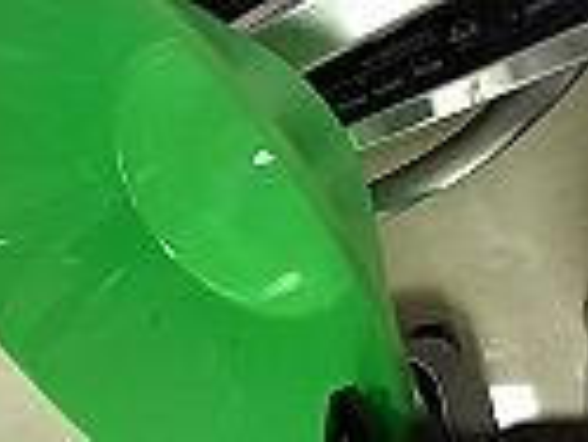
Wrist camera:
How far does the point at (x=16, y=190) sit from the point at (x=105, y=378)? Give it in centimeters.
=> 9.5 cm
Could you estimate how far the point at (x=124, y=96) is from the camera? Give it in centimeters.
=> 18.1 cm
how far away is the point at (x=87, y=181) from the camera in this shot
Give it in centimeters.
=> 20.4 cm
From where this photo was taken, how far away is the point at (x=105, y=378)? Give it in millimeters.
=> 199 mm
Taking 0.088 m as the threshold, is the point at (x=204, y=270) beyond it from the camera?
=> Yep
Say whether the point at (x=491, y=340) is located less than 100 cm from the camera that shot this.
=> Yep
